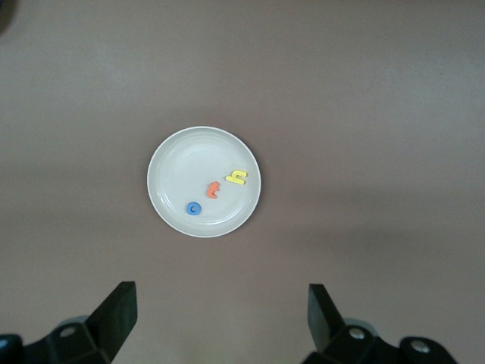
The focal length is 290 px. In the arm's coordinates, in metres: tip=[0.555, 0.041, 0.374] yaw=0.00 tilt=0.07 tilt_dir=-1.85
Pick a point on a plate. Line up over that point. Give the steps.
Plate: pixel (204, 176)
Where the gripper would land: (240, 179)
Error right in the picture ≈ -0.064 m
Error up in the picture ≈ 0.005 m
Picture right, in the arm's axes = (cos(yaw), sin(yaw)) = (cos(0.00), sin(0.00)) = (1.000, 0.000)
Picture up, in the arm's axes = (-sin(yaw), cos(yaw)) = (0.000, 1.000)
Move = error right × picture right + error up × picture up = -0.064 × (1.000, 0.000) + 0.005 × (0.000, 1.000) = (-0.064, 0.005) m
Goal = tip + move = (0.555, 0.041) + (-0.064, 0.005) = (0.491, 0.046) m
Distance to move = √((-0.064)² + 0.005²) = 0.064 m
Lined up before moving (within 0.02 m)? 0.064 ≥ 0.02, so no
